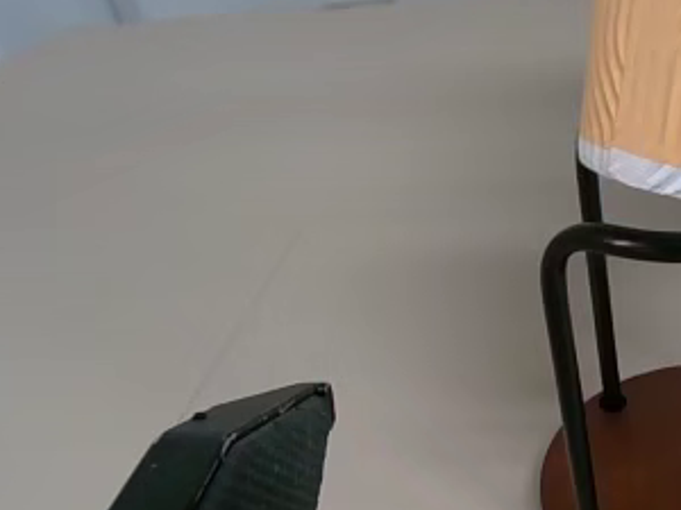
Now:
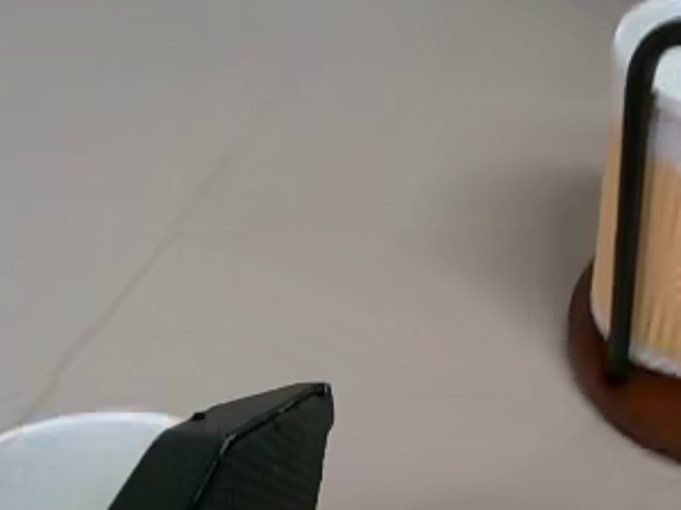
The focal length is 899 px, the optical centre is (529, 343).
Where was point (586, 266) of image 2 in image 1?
[554, 434]
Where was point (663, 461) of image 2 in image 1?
out of view
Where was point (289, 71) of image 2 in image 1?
[256, 278]
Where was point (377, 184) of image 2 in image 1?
[347, 379]
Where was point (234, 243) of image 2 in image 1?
hidden
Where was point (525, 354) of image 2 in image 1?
out of view
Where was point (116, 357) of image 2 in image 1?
out of view
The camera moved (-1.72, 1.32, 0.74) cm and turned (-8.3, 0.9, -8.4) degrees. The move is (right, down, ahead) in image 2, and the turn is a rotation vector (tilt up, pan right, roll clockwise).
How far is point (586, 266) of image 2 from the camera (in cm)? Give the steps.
Match in image 1: (554, 434)
Lens distortion: small
With the camera's turn undone = (554, 434) rotated by (8.3, -0.9, 8.4) degrees = (536, 306)
Parallax in x = 536 − 586 = -50 px
Pixels from centre = 536 − 529 = 7 px
Depth = (focal length × move right − pixels from centre × move ahead) ÷ parallax = (899 × (-1.72) − 7 × 0.74) ÷ (-50) = (-1546.28 − 5.18) ÷ (-50) = -1551.46 ÷ (-50) = 31.0 cm
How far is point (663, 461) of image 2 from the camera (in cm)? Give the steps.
Match in image 1: out of view, so can't triangulate
Depth by eye ≈ 25.5 cm
